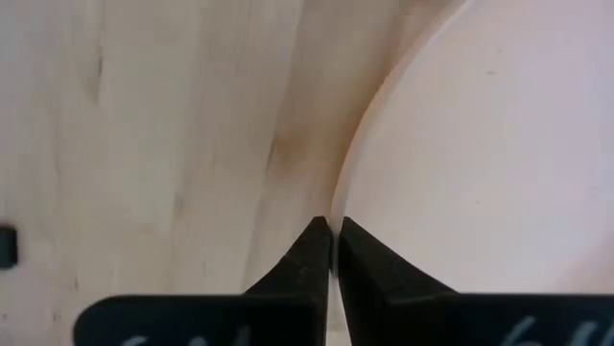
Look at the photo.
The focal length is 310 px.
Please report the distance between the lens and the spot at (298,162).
6 inches.
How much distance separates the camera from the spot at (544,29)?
5 inches.
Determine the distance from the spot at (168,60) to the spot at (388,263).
5 inches.
